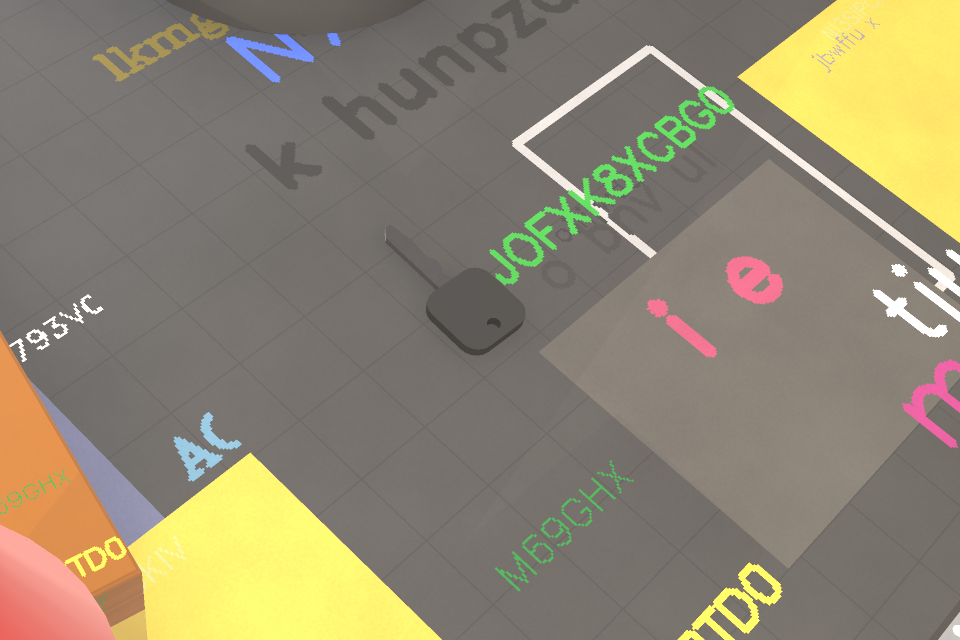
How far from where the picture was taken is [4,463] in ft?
0.925

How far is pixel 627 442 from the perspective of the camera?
1.243 ft

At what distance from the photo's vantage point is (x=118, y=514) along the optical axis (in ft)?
1.126

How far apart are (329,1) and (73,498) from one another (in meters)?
0.205

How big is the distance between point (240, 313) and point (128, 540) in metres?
0.073

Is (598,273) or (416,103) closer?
(598,273)

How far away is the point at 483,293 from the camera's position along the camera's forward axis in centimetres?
39.6

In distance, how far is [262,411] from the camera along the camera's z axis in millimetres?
366

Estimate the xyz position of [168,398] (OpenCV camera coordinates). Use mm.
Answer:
(-81, 20, 364)

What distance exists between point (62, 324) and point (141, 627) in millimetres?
106

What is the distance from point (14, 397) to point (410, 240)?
14.1 cm

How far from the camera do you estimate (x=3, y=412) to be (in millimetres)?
288

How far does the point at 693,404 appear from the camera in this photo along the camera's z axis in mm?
390

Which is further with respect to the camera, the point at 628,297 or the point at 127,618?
the point at 628,297

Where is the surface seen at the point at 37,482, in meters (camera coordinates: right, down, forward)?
(-0.089, 0.033, 0.281)

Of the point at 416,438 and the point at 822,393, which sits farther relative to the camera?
the point at 822,393

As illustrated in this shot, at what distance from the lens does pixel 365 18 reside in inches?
17.47
